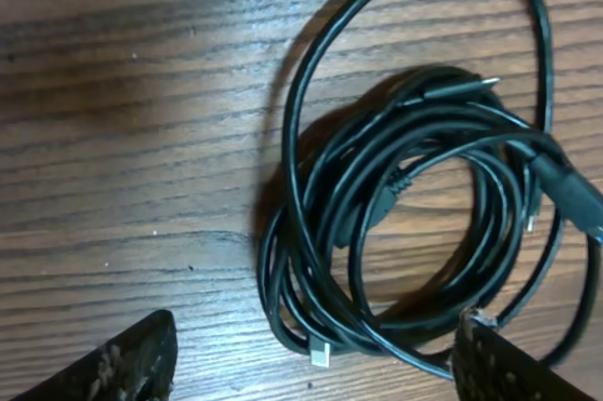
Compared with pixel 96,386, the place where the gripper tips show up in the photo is higher.
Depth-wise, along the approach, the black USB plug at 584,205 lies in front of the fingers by 6.1 centimetres.
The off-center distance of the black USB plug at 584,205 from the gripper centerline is 9.8 centimetres right.
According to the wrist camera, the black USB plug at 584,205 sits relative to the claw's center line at 0.2 centimetres up.
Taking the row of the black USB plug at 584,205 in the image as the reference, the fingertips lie below it.
